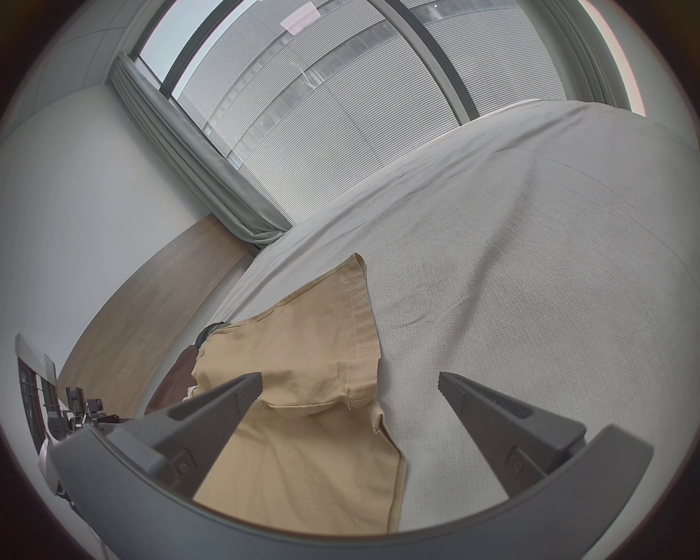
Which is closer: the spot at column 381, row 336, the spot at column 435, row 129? spot at column 381, row 336
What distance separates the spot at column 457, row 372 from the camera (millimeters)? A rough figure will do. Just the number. 111
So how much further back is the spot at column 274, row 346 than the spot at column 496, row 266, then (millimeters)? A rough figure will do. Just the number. 114
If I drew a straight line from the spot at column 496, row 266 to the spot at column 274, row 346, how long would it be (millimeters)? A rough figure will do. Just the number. 289
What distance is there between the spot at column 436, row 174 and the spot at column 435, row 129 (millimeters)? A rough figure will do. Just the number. 820
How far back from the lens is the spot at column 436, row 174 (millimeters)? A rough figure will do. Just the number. 378
